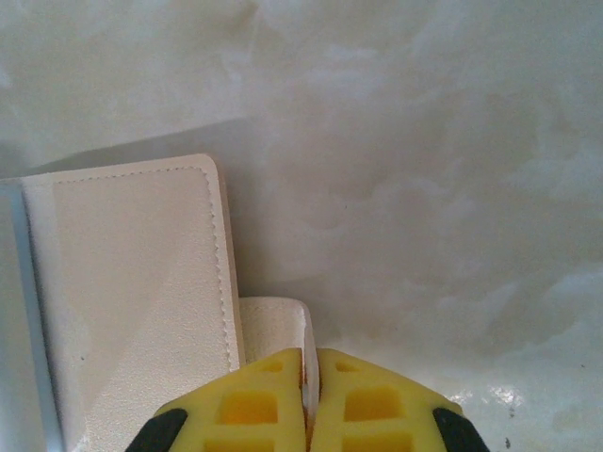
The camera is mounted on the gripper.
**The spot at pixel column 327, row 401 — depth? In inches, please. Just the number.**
2.6

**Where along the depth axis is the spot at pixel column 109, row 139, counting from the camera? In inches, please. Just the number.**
4.6

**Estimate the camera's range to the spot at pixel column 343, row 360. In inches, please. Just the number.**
3.3

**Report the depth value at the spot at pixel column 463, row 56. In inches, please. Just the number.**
3.7

